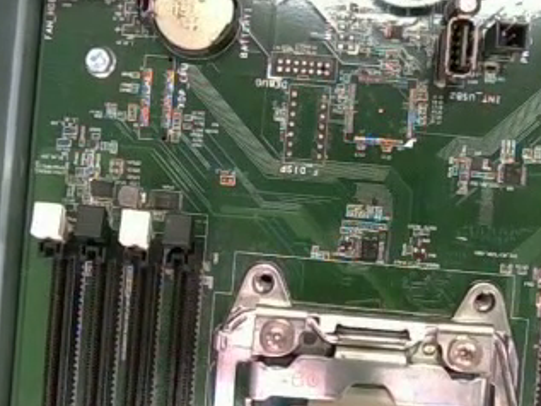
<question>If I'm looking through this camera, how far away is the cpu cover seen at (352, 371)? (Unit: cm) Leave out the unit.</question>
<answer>16.5</answer>
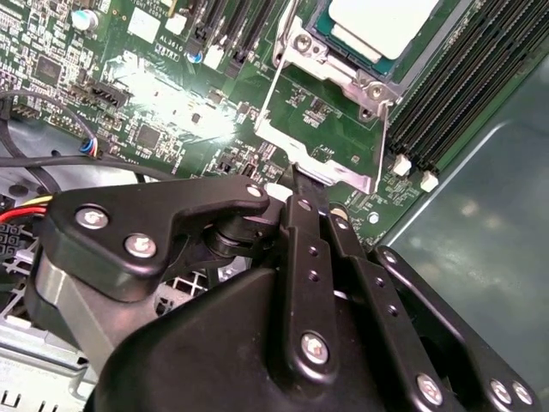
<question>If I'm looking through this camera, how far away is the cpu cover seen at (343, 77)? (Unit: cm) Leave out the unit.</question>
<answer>17.5</answer>
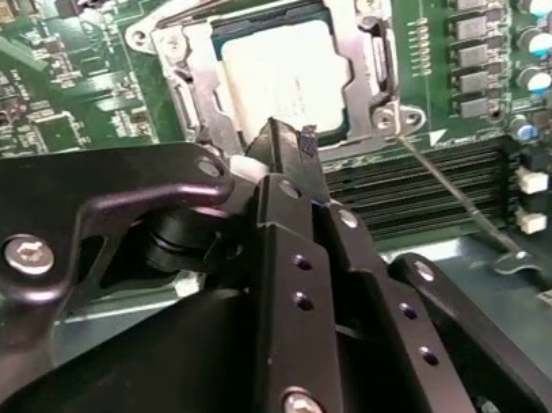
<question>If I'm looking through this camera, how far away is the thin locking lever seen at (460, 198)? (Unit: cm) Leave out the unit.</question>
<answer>23.2</answer>
